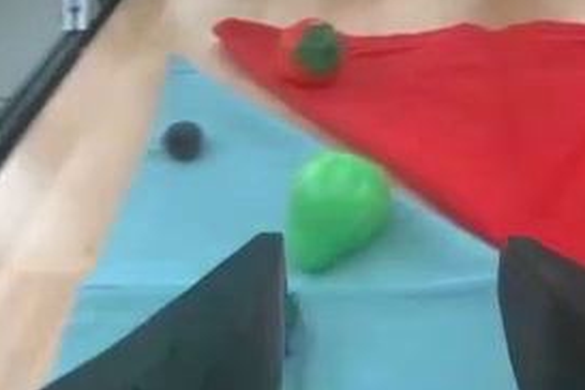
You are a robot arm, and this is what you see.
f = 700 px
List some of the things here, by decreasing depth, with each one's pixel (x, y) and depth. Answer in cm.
- red toy strawberry: [311, 52], 44.7 cm
- small black ball: [183, 140], 42.4 cm
- green toy pear: [339, 202], 33.3 cm

